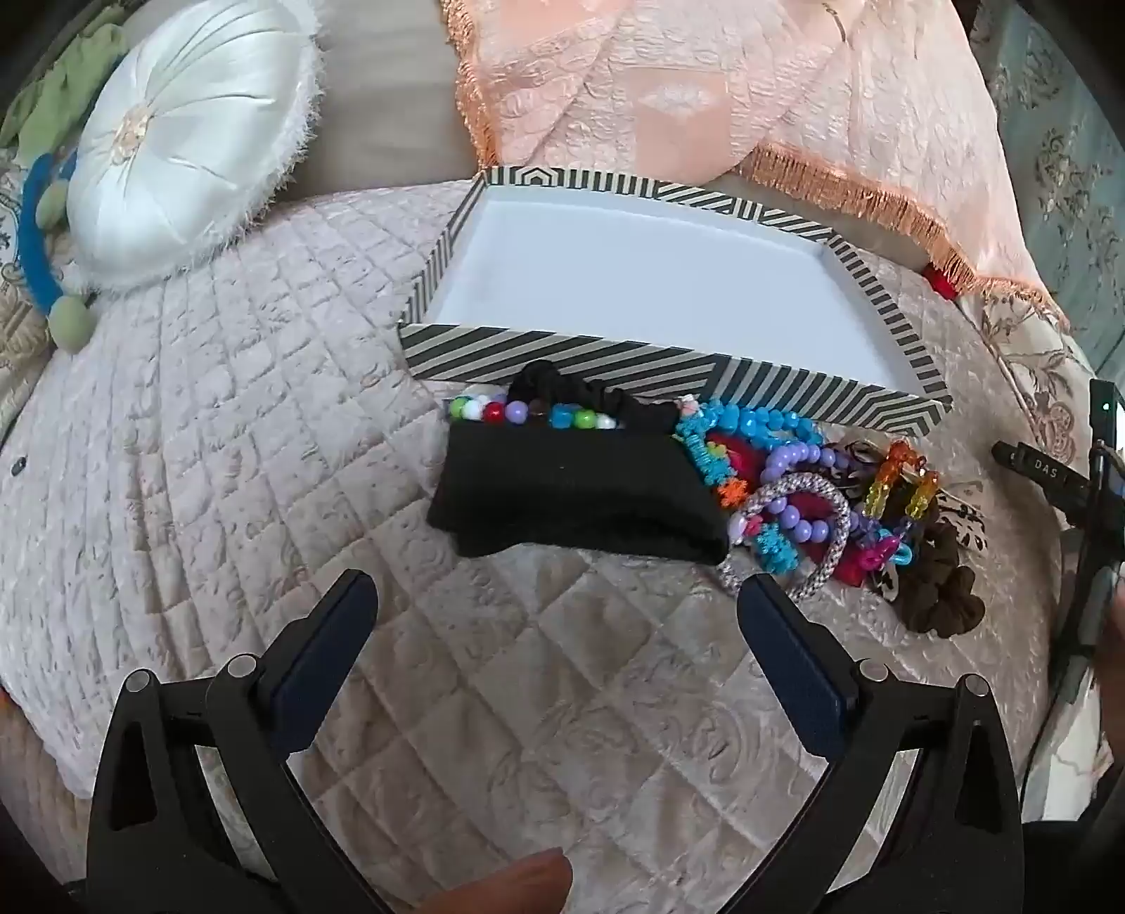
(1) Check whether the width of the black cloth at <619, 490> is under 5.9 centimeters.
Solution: yep
